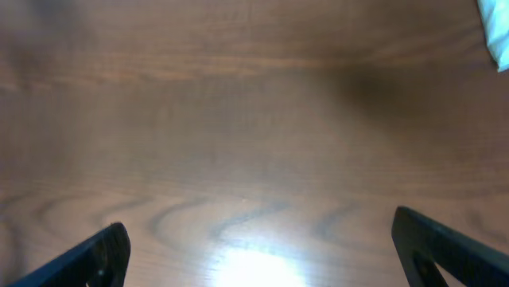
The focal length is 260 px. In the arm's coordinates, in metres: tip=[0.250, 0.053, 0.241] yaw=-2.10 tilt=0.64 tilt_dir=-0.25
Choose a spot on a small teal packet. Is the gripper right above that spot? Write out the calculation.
Small teal packet: pixel (494, 14)
Going straight down, the gripper lands at: (291, 204)
Gap right in the image ≈ 0.240 m
Gap up in the image ≈ 0.219 m
Image right, in the arm's axes = (cos(yaw), sin(yaw)) = (cos(-2.10), sin(-2.10)) = (-0.505, -0.863)
Image up, in the arm's axes = (-sin(yaw), cos(yaw)) = (0.863, -0.505)
Move = gap right · image right + gap up · image up = 0.240 · (-0.505, -0.863) + 0.219 · (0.863, -0.505) = (0.068, -0.318) m
Target = tip + move = (0.250, 0.053) + (0.068, -0.318) = (0.318, -0.265) m
Length of the move = √(0.068² + (-0.318)²) = 0.325 m
Lined up (within 0.02 m)? 0.325 ≥ 0.02, so no
